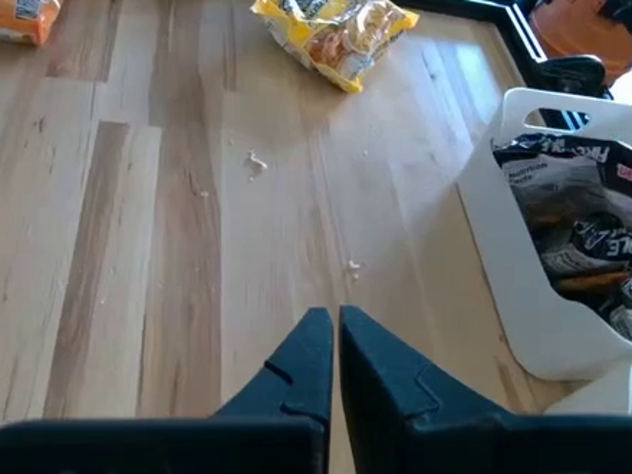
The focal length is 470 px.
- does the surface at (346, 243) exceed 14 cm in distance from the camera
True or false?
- True.
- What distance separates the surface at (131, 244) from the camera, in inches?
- 11.2 in.
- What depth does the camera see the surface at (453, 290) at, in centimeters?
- 33.3 cm.
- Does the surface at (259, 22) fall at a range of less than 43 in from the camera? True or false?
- True.
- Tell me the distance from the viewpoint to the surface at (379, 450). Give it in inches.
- 2.8 in.
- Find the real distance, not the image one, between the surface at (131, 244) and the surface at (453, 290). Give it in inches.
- 8.7 in.
